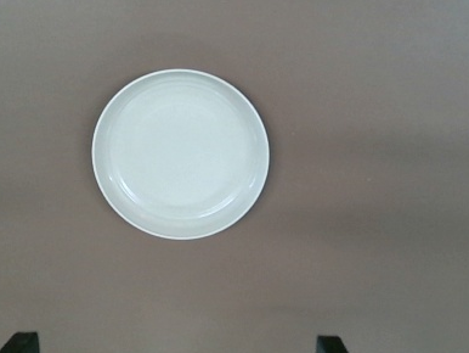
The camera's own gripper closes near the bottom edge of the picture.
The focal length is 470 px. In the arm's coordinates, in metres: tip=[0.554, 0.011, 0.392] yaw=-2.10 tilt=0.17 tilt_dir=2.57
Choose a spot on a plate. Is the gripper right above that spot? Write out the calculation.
Plate: at (179, 147)
Where the gripper would land: (202, 131)
Offset right in the picture ≈ -0.027 m
Offset up in the picture ≈ -0.019 m
Picture right, in the arm's axes = (cos(yaw), sin(yaw)) = (cos(-2.10), sin(-2.10)) = (-0.505, -0.863)
Picture up, in the arm's axes = (-sin(yaw), cos(yaw)) = (0.863, -0.505)
Move = offset right × picture right + offset up × picture up = -0.027 × (-0.505, -0.863) + (-0.019) × (0.863, -0.505) = (-0.003, 0.033) m
New position = tip + move = (0.554, 0.011) + (-0.003, 0.033) = (0.551, 0.044) m
Length of the move = √((-0.003)² + 0.033²) = 0.033 m
Lined up (within 0.02 m)? 0.033 ≥ 0.02, so no
